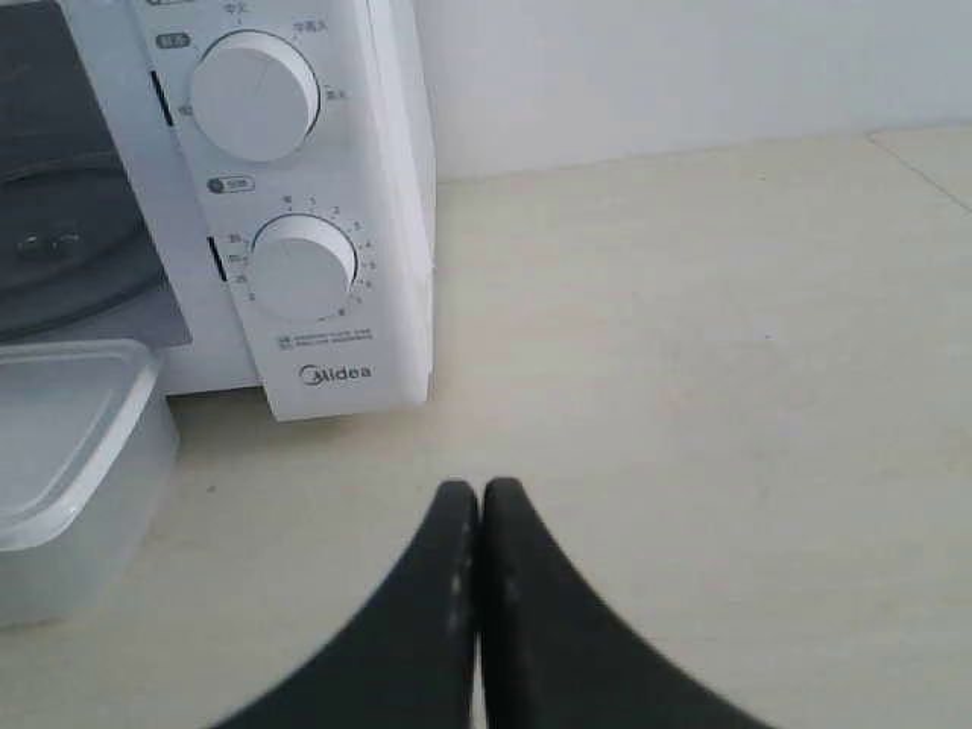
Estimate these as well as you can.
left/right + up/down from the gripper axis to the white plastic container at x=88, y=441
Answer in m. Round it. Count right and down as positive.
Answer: [-0.17, 0.09]
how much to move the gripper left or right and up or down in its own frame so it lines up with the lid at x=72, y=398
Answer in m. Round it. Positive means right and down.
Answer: [-0.19, 0.08]
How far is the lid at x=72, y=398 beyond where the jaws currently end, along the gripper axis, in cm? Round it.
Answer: 23
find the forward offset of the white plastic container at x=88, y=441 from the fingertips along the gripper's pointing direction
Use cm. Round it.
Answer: 20
